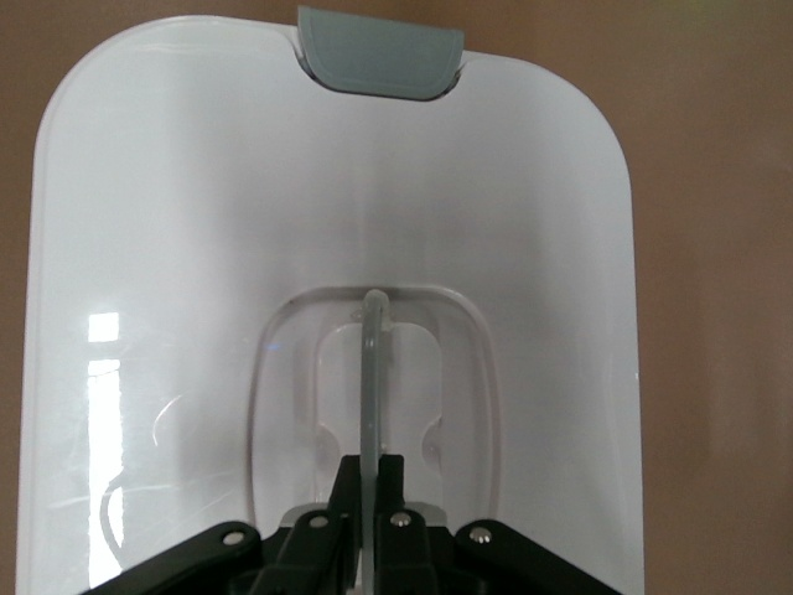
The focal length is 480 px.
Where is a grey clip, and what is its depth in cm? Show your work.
Location: (356, 55)
Edges: (303, 46), (456, 69)
Apparent size = sqrt((456 - 303)^2 + (69 - 46)^2) = 155 px
Actual size: about 6.9 cm
Distance = focal length * actual size / apparent size = 480 * 6.9 / 155 = 21.4 cm
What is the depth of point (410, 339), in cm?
21.1
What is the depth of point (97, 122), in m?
0.189
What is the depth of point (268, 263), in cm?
20.2
